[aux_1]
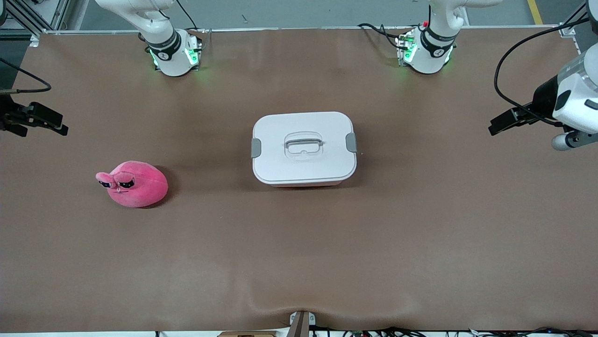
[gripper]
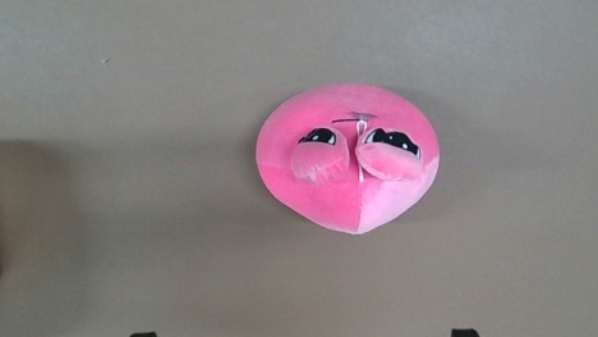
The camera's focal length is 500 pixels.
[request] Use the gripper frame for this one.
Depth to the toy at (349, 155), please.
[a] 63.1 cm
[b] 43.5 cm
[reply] b
